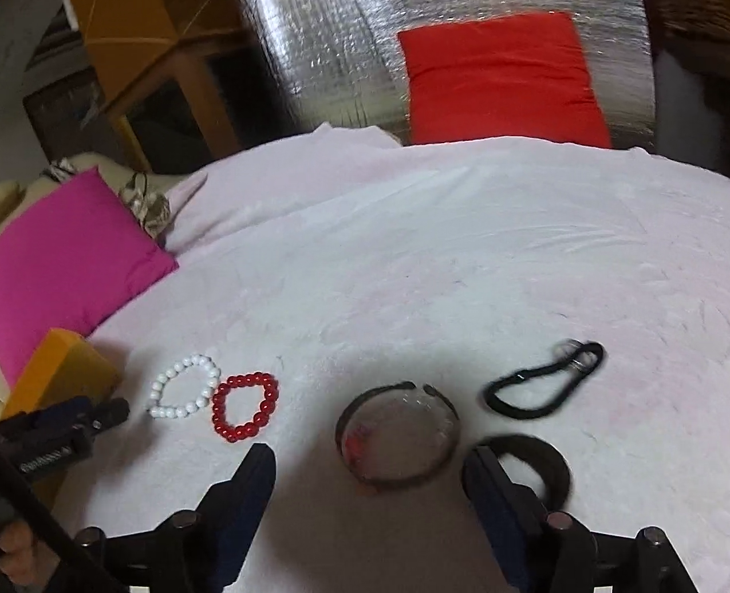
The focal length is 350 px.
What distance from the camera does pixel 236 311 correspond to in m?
0.315

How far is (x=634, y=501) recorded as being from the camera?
3.90 inches

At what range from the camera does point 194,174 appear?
27.62 inches

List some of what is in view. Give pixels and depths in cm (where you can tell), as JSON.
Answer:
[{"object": "dark band", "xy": [540, 457]}, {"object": "red pillow", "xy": [499, 85], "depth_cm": 57.2}, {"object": "clear bangle", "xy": [398, 440]}]

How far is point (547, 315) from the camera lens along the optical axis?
0.198 meters

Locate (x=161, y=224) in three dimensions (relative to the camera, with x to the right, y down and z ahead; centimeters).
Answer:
(-37.9, -15.2, 58.1)

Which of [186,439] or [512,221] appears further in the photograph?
[512,221]

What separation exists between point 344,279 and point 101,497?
10.71 inches

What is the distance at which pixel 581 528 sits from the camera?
58 millimetres

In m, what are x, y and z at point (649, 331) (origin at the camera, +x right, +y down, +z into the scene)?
(0.173, 0.013, 0.163)

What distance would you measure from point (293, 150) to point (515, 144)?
0.358m

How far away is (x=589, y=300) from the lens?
0.197m

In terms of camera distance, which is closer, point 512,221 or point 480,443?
point 480,443

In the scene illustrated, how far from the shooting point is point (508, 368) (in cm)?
17.7

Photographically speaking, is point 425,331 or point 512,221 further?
point 512,221

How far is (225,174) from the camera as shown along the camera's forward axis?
0.593 metres

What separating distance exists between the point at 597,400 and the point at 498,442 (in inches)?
2.31

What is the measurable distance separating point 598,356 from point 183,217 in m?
0.665
